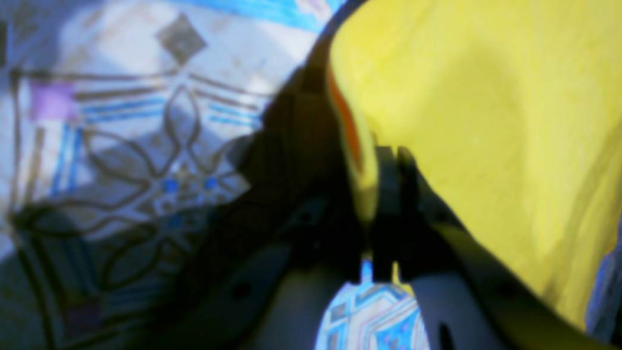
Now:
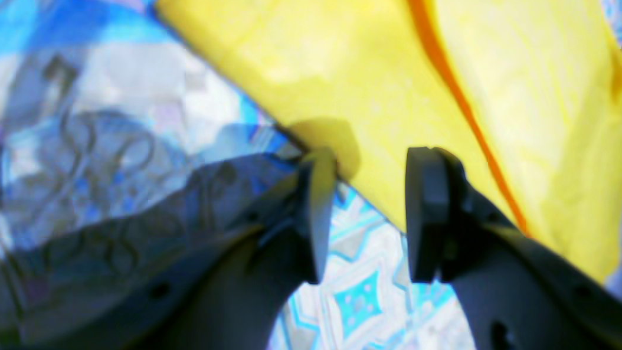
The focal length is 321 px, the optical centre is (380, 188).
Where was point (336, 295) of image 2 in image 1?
[378, 334]
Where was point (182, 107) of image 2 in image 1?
[293, 105]
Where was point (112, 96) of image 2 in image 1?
[228, 81]
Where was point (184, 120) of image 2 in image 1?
[293, 123]
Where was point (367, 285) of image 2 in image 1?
[406, 325]
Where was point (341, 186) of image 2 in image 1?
hidden
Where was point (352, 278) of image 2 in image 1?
[395, 317]
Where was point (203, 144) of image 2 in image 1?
[305, 155]
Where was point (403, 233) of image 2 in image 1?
hidden
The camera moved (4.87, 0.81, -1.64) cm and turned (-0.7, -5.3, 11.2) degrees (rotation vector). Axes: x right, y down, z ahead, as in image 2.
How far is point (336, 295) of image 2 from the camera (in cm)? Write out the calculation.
Same point in image 1: (378, 334)
Lens distortion: small
Corrected for the turn = (378, 334) rotated by (0.7, 5.3, -11.2) degrees = (436, 325)
Parallax in x = 436 − 336 = 100 px
Pixels from centre = 436 − 380 = 56 px
Depth = (focal length × move right − pixels from centre × move ahead) / parallax = (321 × 4.87 − 56 × (-1.64)) / 100 = (1563.27 − (-91.84)) / 100 = 1655.11 / 100 = 16.6 cm
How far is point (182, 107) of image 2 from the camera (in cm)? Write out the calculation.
Same point in image 1: (293, 105)
Lens distortion: small
Corrected for the turn = (293, 105) rotated by (0.7, 5.3, -11.2) degrees = (309, 118)
Parallax in x = 309 − 182 = 127 px
Pixels from centre = 309 − 380 = -71 px
Depth = (focal length × move right − pixels from centre × move ahead) / parallax = (321 × 4.87 − (-71) × (-1.64)) / 127 = (1563.27 − 116.44) / 127 = 1446.83 / 127 = 11.4 cm
